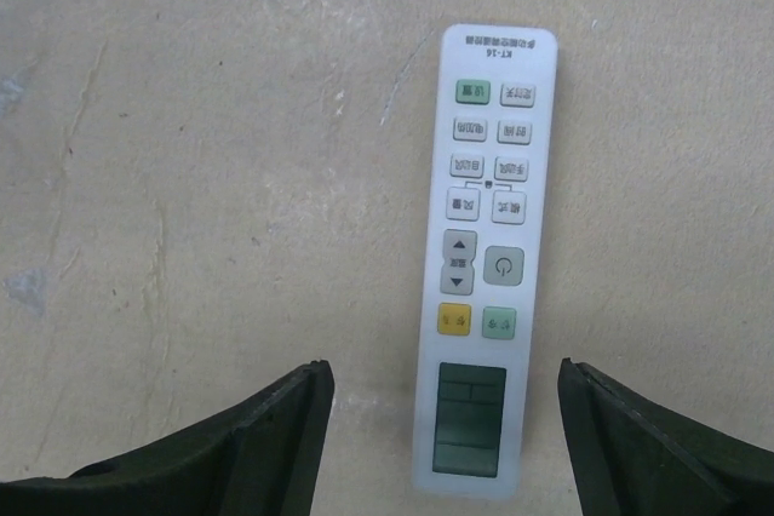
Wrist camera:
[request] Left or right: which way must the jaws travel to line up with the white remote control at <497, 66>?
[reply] Right
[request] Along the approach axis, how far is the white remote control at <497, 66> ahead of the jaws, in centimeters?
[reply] 7.2 cm
